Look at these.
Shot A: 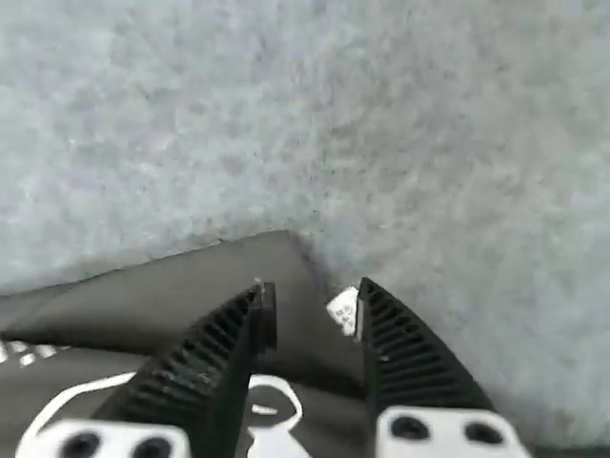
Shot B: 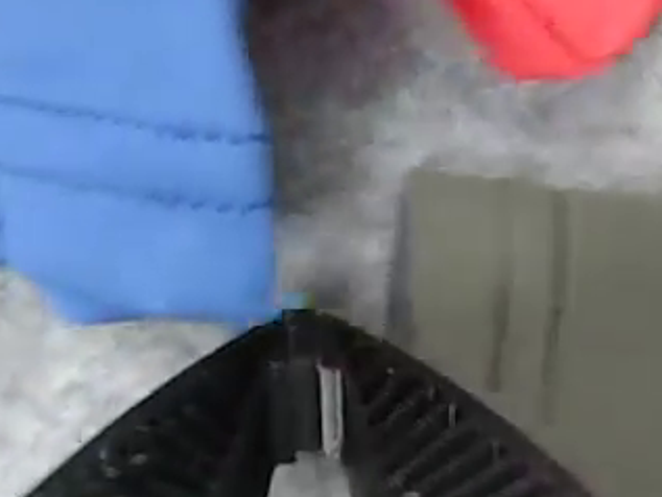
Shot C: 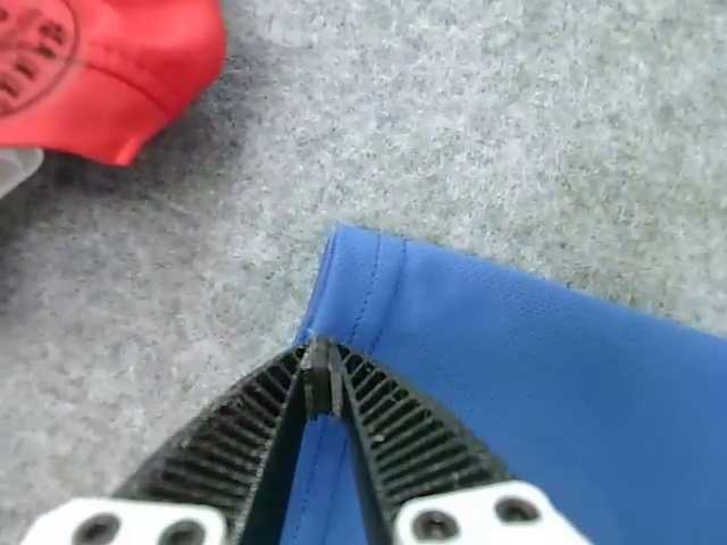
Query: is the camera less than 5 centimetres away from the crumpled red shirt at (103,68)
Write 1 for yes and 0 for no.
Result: 0
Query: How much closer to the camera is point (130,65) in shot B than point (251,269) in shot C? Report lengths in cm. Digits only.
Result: 5.3
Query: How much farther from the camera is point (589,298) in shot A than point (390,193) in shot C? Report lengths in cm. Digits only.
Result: 3.0
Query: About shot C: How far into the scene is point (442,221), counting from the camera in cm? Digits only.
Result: 15.1
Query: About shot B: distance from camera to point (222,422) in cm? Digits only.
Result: 10.4
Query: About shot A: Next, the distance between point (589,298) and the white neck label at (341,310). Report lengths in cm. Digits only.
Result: 10.7
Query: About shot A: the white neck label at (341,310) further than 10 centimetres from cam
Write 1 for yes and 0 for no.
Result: 1
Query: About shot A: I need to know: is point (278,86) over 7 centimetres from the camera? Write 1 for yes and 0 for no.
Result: 1
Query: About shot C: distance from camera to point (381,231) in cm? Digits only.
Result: 15.0
